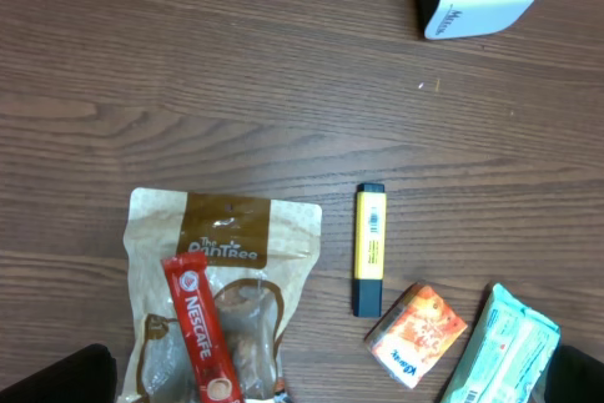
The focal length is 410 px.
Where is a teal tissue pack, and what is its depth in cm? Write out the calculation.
Location: (514, 341)
Opposite edges: (467, 349), (535, 381)
Apparent span = sqrt((535 - 467)**2 + (381 - 349)**2) = 75 px
True span ~ 7.0 cm
Depth = focal length * true span / apparent span = 410 * 7.0 / 75 = 38.3 cm
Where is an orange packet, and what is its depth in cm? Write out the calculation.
Location: (419, 328)
Opposite edges: (384, 366), (445, 302)
Apparent span = sqrt((445 - 384)**2 + (366 - 302)**2) = 88 px
True span ~ 7.6 cm
Depth = focal length * true span / apparent span = 410 * 7.6 / 88 = 35.4 cm
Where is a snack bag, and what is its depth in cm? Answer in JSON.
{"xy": [253, 235], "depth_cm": 33.3}
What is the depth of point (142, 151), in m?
0.332
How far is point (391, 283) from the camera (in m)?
0.369
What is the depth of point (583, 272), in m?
0.403
